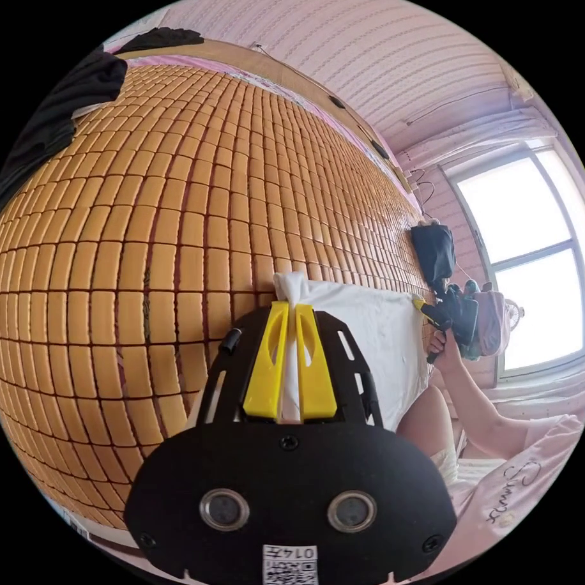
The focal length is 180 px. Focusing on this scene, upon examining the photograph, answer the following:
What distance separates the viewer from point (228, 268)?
173mm

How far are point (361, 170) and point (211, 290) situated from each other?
0.62m

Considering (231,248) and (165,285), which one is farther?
(231,248)

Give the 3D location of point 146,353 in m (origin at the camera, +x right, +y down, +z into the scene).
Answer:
(-0.118, 0.047, 0.112)

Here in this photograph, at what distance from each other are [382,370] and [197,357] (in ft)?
1.03

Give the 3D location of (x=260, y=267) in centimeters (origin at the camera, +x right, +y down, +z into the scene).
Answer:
(-3.6, -2.7, 19.6)

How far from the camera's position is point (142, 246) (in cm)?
12.5

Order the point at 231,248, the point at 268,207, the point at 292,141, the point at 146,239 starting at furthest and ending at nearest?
the point at 292,141 > the point at 268,207 > the point at 231,248 > the point at 146,239

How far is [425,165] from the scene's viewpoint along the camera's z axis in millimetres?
1359

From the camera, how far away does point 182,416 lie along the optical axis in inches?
4.50

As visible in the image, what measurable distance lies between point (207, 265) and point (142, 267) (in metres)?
0.06

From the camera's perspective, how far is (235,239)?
0.19 m

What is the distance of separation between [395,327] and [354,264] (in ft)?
0.58

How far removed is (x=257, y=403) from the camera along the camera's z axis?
60mm

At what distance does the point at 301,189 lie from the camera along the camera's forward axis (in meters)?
0.28

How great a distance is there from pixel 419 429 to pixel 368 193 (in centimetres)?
77.0

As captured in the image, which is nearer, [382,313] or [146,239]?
[146,239]

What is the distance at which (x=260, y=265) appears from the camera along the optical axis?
0.648 ft

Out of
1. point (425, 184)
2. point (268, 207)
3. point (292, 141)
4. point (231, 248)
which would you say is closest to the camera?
point (231, 248)

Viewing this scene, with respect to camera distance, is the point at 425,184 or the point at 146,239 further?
the point at 425,184

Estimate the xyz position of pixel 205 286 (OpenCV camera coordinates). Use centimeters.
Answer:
(-8.0, -0.6, 15.6)

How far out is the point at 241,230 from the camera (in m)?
0.19

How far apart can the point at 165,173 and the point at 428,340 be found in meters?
0.80
